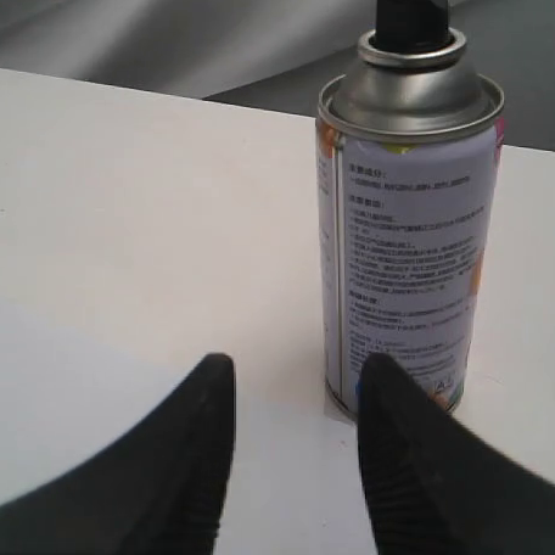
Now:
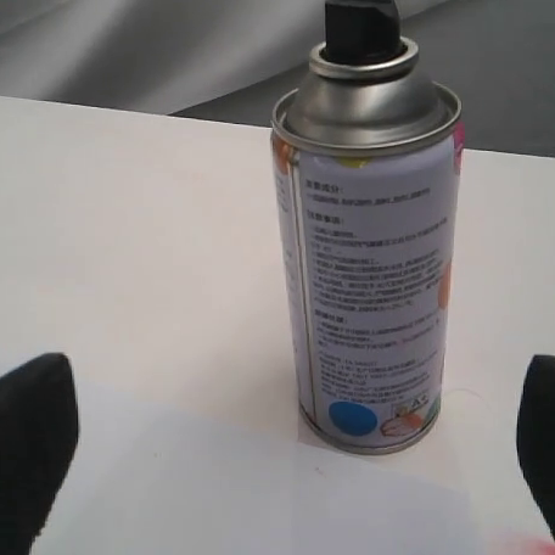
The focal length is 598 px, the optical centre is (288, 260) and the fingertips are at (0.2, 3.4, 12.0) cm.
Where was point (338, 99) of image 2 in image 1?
[385, 86]
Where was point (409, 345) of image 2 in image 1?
[438, 328]
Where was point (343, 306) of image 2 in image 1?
[377, 287]
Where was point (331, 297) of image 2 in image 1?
[366, 279]
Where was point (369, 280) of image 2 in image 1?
[405, 263]
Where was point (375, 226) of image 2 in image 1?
[414, 212]
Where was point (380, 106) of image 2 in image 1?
[426, 94]
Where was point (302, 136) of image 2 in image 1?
[348, 121]
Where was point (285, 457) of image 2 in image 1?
[311, 430]
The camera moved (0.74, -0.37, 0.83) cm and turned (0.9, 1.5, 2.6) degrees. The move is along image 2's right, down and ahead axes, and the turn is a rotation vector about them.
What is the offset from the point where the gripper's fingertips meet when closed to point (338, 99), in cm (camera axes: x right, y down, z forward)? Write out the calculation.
In image 1: (385, 86)
Lens distortion: small
Corrected for the turn = (385, 86) rotated by (-0.9, -1.5, -2.6) degrees = (361, 93)
Shift in x = 361 - 338 = 23 px
Pixels from centre = 361 - 288 = 73 px
Depth = (focal length * move right - pixels from centre * move ahead) / shift = (598 * 0.74 - 73 * 0.83) / 23 = (442.52 - 60.59) / 23 = 381.93 / 23 = 16.6 cm
Right of the camera = (x - centre x) * depth / focal length = (338 - 288) * 16.6 / 598 = 1.4 cm
Down from the camera = (y - centre y) * depth / focal length = (99 - 260) * 16.6 / 598 = -4.5 cm
Offset = (right, down, depth) - fingertips = (1.4, -4.5, 16.6) - (0.2, 3.4, 12.0) = (1.2, -7.9, 4.6) cm
Would the fingertips close on that exact spot? no
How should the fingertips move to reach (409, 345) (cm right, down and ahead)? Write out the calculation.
In image 1: (438, 328)
Lens distortion: small
Corrected for the turn = (438, 328) rotated by (-0.9, -1.5, -2.6) degrees = (425, 331)
Shift in x = 425 - 409 = 16 px
Pixels from centre = 425 - 288 = 137 px
Depth = (focal length * move right - pixels from centre * move ahead) / shift = (598 * 0.74 - 137 * 0.83) / 16 = (442.52 - 113.71) / 16 = 328.81 / 16 = 20.6 cm
Right of the camera = (x - centre x) * depth / focal length = (409 - 288) * 20.6 / 598 = 4.2 cm
Down from the camera = (y - centre y) * depth / focal length = (345 - 260) * 20.6 / 598 = 2.9 cm
Offset = (right, down, depth) - fingertips = (4.2, 2.9, 20.6) - (0.2, 3.4, 12.0) = (4.0, -0.5, 8.6) cm
Would the fingertips close on that exact spot? no
